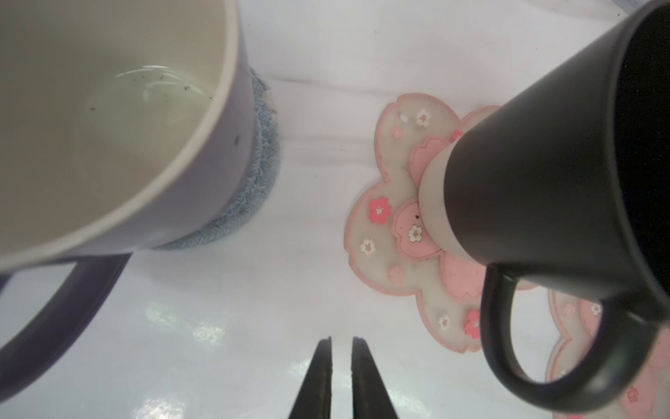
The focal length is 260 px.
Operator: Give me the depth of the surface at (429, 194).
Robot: Maybe 146 millimeters.
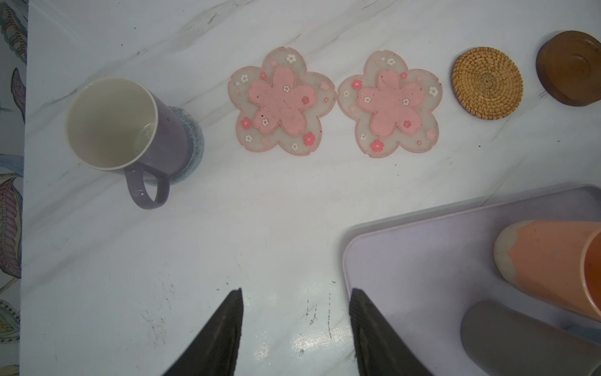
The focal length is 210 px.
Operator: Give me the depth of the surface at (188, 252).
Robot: Maybe 271 millimeters.
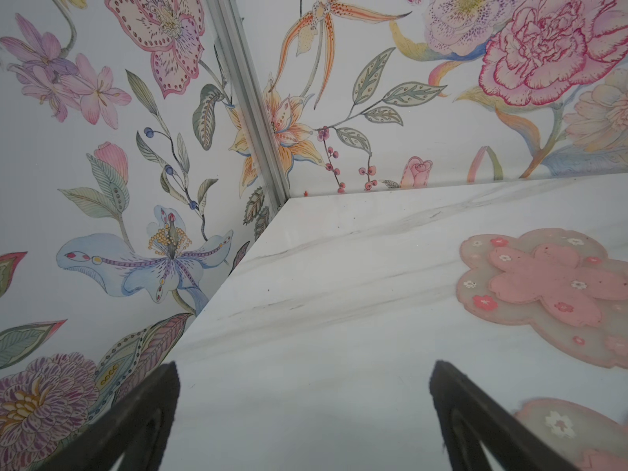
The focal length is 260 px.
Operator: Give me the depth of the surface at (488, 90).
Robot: Maybe 384 millimeters.
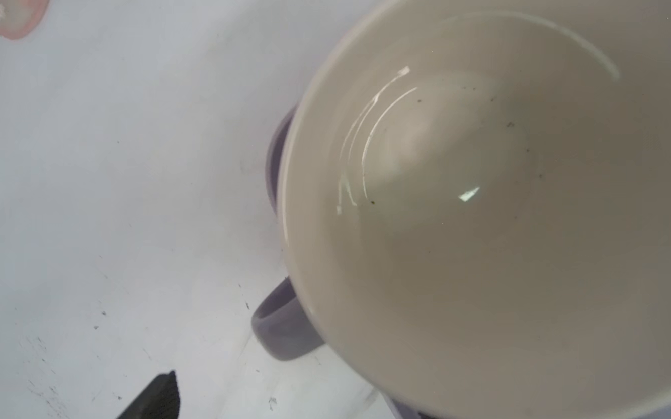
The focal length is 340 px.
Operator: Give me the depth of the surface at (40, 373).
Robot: Maybe 229 millimeters.
